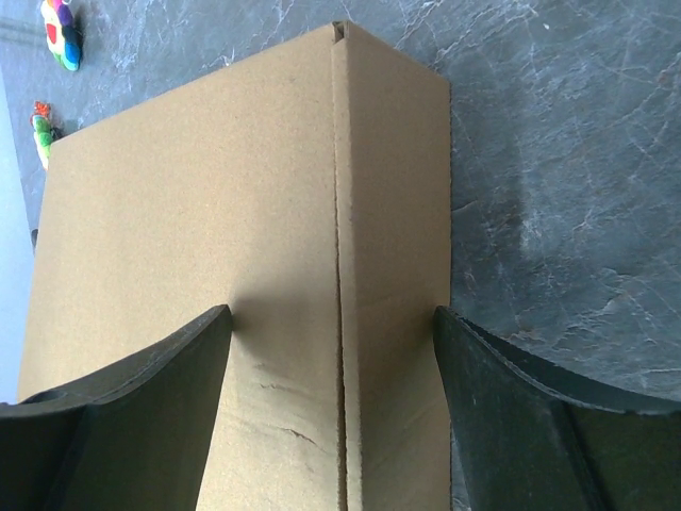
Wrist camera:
the spot at pixel (x=17, y=358) distance from viewpoint (inches) ... 26.0
the spot at pixel (x=146, y=136) depth from viewpoint (inches) ... 7.0
the spot at pixel (x=198, y=132) depth from viewpoint (inches) ... 6.0
